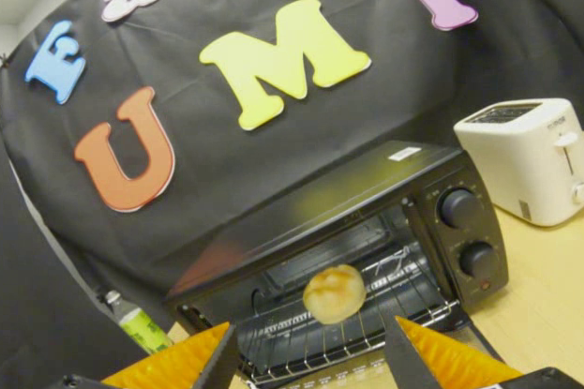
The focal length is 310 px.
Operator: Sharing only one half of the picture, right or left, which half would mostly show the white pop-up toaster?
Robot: Right.
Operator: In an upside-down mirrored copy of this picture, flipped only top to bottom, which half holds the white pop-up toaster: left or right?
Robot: Right.
